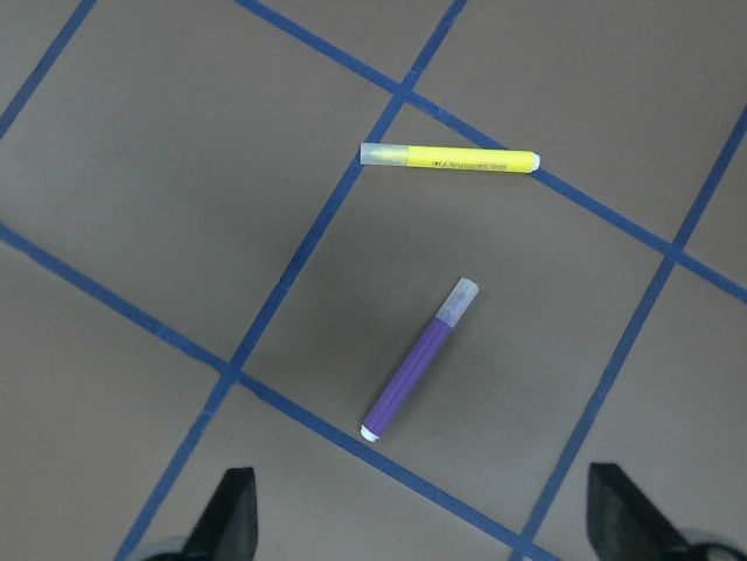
Would a 6 in advance of the TCP along its approach vector fall short of the purple pen? True or false?
true
does the gripper's pointing line pass within 0.8 in of the purple pen
True or false?
false
